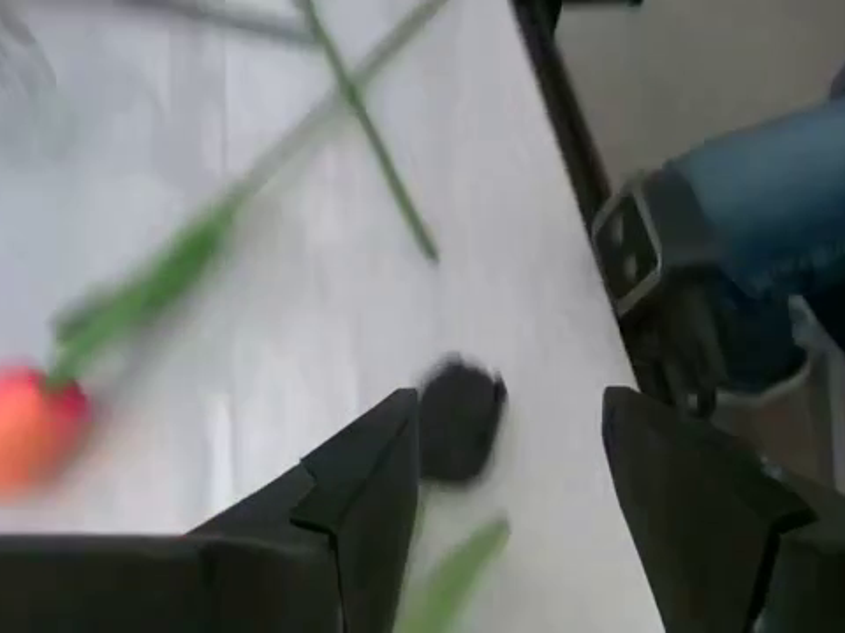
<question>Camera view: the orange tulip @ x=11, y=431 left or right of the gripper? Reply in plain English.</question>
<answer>Pretty sure it's left.</answer>
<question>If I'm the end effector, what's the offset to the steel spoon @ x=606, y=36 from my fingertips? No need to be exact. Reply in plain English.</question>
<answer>There isn't a steel spoon in this view.</answer>
